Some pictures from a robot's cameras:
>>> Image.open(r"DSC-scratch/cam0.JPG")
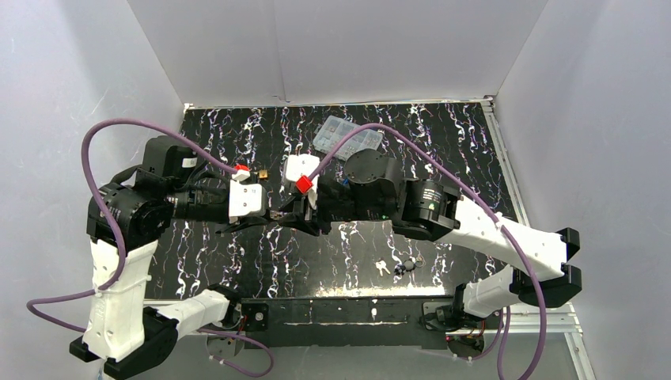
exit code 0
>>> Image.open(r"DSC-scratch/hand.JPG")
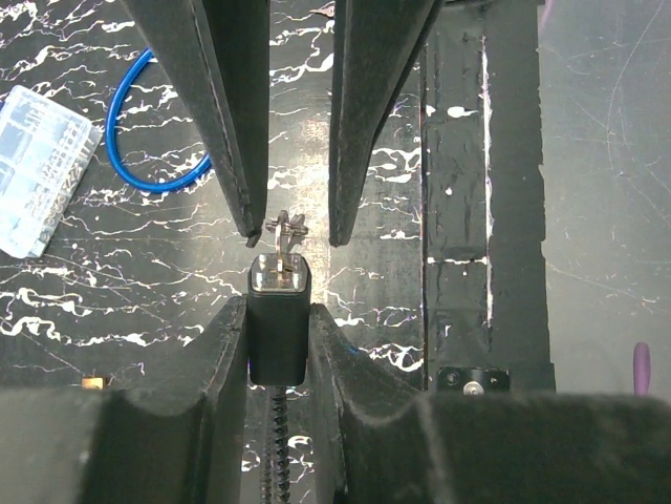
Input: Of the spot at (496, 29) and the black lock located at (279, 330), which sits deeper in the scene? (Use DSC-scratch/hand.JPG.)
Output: The spot at (496, 29)
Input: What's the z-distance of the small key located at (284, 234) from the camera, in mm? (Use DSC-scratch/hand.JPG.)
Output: 129 mm
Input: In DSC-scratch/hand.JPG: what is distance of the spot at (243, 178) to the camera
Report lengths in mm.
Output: 112 mm
